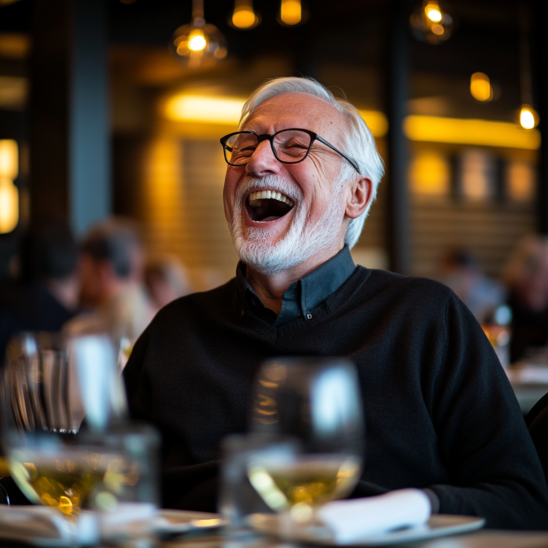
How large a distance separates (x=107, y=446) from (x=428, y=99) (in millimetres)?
6147

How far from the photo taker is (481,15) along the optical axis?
616cm

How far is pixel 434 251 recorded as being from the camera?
22.0 ft

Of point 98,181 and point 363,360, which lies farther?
point 98,181

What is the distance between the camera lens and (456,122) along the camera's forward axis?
676 cm

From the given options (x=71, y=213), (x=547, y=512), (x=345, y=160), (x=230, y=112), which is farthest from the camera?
(x=230, y=112)

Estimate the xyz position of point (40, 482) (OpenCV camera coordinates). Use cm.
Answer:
(-23, 20, 75)

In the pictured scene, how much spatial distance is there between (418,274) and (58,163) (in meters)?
3.13

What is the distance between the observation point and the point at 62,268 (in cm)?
409

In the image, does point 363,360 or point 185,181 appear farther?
point 185,181

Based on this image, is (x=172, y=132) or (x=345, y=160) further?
(x=172, y=132)

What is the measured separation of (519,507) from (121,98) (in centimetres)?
780

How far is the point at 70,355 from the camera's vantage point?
34.3 inches

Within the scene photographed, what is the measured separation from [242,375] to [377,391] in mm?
259

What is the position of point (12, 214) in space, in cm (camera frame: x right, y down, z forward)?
(-227, -51, 673)

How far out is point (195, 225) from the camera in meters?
8.40

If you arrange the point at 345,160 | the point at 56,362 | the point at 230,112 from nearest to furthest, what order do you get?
the point at 56,362
the point at 345,160
the point at 230,112

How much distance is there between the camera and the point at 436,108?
654 cm

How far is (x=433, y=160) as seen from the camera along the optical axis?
6836 millimetres

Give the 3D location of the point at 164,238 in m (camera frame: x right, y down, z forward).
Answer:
(-1.20, -0.38, 8.47)

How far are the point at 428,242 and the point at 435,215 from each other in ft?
0.88

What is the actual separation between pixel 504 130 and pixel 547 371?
390 centimetres

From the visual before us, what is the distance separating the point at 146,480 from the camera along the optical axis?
68cm
